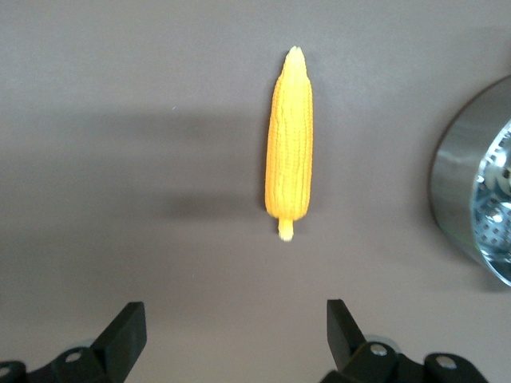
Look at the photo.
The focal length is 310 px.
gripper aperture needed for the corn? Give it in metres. 0.045
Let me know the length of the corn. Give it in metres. 0.206
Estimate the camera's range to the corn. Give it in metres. 0.308
